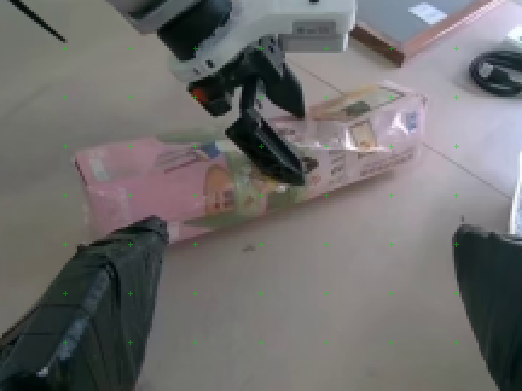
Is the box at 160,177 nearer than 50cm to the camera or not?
yes
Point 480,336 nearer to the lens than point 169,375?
yes
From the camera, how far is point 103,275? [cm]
6.9cm
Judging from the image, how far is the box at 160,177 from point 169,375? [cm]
11.3cm
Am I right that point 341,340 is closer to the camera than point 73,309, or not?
no
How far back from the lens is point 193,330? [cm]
25.3cm
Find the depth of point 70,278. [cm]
6.9cm
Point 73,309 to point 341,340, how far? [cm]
22.0cm
